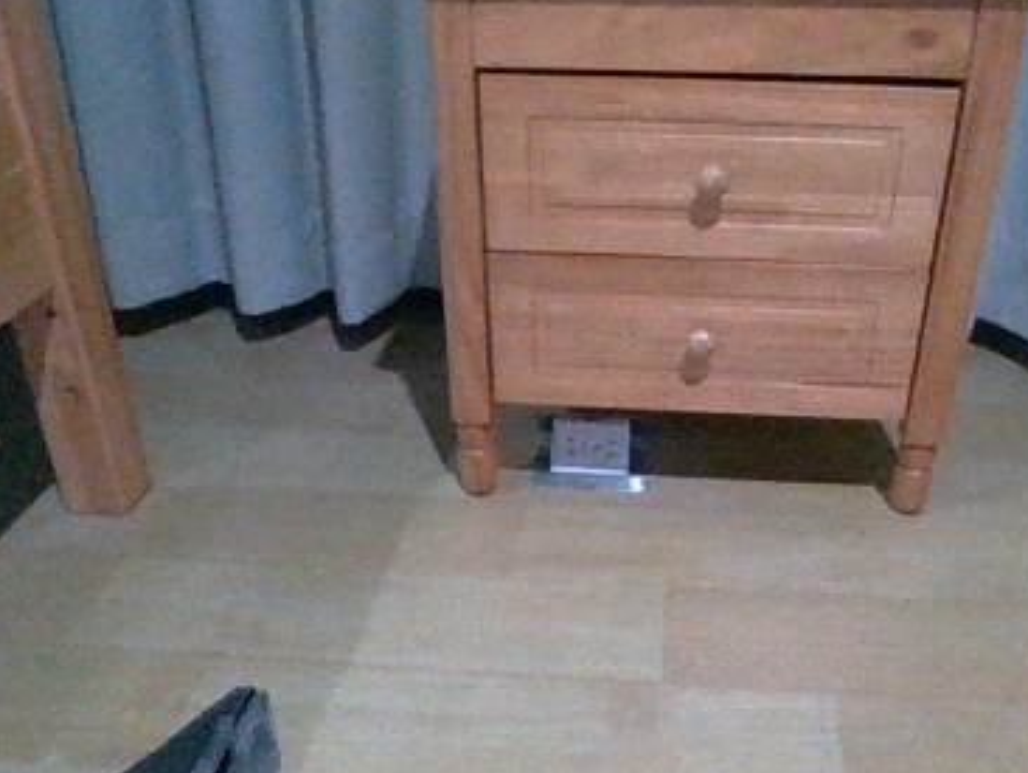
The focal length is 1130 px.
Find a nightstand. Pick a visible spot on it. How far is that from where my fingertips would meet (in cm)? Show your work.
Where the fingertips would meet: at (715, 738), depth ≈ 10.2 cm
Nightstand: at (720, 127), depth ≈ 86.3 cm
Forward = object depth - fingertip depth = 86.3 - 10.2 = 76.1 cm
Right of the fingertips ≈ 7.1 cm
Down from the fingertips ≈ -31.0 cm
Distance = √(forward² + right² + down²) = √(76.1² + 7.1² + (-31.0)²) = 82.5 cm
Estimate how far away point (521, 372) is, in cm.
98.0
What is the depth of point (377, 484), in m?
1.120
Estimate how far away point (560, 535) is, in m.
1.044
